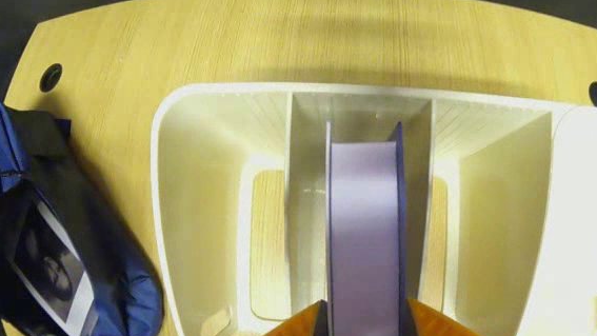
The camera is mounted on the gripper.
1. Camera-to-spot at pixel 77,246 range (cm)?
About 29.3cm.
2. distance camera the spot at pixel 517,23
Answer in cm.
About 35.5cm.
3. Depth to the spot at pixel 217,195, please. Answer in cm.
About 30.2cm.
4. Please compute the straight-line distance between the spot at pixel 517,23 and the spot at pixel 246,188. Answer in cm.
About 43.6cm.
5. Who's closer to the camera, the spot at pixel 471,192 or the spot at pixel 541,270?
The spot at pixel 541,270.
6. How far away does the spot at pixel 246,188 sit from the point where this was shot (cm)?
About 36.3cm.
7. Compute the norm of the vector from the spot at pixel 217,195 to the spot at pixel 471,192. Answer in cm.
About 24.8cm.
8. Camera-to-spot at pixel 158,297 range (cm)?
About 35.3cm.
